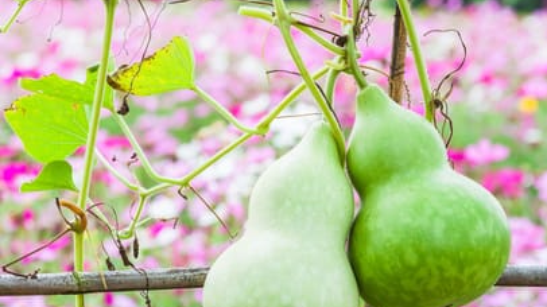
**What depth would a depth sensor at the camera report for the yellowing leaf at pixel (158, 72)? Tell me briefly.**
Roughly 1159 mm.

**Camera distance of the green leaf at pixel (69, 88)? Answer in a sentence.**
Its depth is about 1162 mm.

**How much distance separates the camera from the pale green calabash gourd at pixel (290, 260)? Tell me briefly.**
Somewhere near 1027 mm.

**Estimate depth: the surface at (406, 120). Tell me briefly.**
Approximately 1099 mm.

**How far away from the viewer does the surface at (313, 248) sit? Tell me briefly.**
Estimated at 1040 mm.

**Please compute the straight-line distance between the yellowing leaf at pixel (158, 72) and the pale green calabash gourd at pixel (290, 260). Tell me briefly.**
Around 234 mm, point to point.

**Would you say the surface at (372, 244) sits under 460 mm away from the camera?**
no

